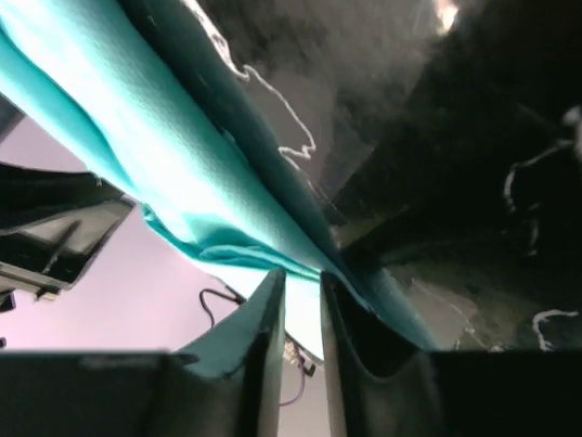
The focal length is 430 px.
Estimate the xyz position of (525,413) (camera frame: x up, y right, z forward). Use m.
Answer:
(-0.014, 0.017, 0.030)

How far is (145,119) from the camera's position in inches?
4.61

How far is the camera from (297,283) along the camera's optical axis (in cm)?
17.2

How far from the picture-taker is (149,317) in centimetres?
97.1

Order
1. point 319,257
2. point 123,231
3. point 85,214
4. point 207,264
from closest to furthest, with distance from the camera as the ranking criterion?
point 319,257 < point 207,264 < point 85,214 < point 123,231

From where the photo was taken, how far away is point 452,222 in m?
0.067

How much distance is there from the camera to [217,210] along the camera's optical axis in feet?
0.499

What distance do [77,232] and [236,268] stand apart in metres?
0.166

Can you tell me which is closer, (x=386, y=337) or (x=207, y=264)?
(x=386, y=337)

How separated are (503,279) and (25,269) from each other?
316mm

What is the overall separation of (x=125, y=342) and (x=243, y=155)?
3.129ft

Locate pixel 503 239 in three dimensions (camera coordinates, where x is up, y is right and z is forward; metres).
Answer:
(-0.003, 0.031, 0.061)

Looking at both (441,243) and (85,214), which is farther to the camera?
(85,214)

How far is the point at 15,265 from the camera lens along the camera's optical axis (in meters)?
0.293

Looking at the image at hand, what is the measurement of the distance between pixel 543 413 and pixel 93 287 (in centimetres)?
95.5

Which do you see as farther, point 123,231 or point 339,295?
point 123,231

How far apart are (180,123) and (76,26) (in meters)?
0.032

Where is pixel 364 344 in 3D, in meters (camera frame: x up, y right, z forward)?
(-0.024, 0.014, 0.081)

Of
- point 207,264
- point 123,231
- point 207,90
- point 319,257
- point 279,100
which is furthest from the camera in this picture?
point 123,231

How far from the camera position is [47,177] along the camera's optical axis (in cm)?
31.2

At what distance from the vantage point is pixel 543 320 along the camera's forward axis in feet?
0.235

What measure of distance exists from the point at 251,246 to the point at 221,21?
4.34 inches

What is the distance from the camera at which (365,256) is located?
111 millimetres
